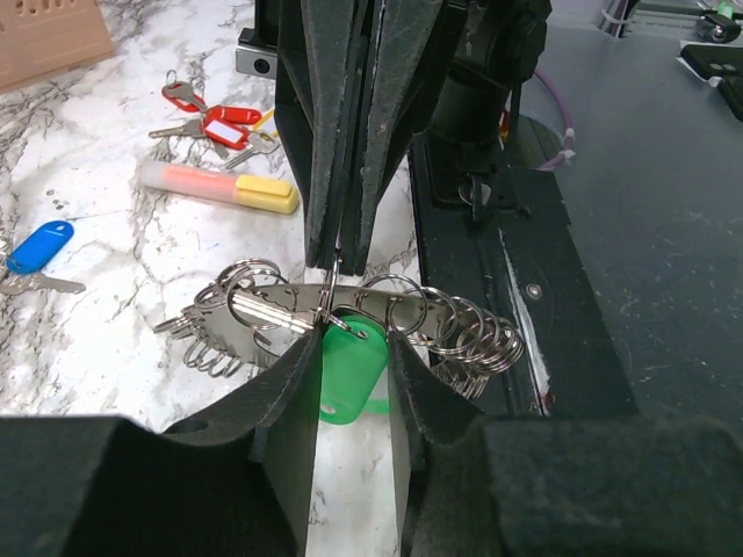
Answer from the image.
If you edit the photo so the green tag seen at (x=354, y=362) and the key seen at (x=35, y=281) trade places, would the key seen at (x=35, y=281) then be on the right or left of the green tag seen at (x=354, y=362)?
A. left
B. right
B.

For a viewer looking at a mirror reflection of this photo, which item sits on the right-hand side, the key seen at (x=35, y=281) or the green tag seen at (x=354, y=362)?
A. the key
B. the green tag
A.

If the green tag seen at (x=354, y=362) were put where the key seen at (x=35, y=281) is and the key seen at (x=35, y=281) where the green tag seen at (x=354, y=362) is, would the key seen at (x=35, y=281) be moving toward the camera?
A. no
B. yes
B.

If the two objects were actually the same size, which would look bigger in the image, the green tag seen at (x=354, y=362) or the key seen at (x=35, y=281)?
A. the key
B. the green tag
B.

